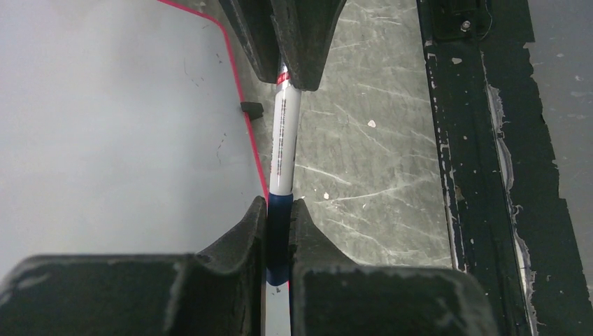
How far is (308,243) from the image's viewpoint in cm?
9.1

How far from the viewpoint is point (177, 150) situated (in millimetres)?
297

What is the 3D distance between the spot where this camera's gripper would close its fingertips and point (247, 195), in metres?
0.19

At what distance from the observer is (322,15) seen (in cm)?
10.1

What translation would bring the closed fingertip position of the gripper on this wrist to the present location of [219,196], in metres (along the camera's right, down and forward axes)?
(-0.072, 0.010, 0.161)

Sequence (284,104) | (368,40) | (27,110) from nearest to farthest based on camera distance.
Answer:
(284,104) → (27,110) → (368,40)

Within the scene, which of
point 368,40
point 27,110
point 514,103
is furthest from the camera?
point 368,40

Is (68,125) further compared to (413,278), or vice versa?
(68,125)

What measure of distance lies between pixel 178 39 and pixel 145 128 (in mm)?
143

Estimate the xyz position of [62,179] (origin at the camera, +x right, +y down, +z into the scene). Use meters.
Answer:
(-0.171, 0.007, 0.219)

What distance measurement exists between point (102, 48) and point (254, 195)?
0.691 ft

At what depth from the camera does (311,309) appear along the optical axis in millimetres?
31

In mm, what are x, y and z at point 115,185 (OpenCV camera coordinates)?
(-144, 13, 240)

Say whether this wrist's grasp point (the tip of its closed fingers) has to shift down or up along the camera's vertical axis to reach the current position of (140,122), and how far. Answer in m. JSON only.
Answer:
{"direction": "up", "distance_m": 0.062}

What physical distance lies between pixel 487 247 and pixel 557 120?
0.538 ft

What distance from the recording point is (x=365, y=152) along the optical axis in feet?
1.22

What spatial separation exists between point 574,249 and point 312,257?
36.1cm

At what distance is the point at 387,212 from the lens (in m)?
0.35

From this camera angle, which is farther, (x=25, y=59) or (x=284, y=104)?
(x=25, y=59)

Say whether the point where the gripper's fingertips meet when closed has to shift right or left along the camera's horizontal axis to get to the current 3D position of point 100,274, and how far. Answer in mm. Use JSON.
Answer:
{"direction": "left", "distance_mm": 16}

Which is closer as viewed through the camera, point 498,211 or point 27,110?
point 27,110

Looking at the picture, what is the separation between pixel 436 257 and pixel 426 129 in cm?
15.0

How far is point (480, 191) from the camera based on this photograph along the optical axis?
33.4 centimetres

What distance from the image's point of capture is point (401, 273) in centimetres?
3.4

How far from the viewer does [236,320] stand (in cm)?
5.4

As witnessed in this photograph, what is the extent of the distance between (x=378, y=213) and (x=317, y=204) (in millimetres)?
72

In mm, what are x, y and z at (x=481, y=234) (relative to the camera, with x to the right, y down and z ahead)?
(201, 70, 324)
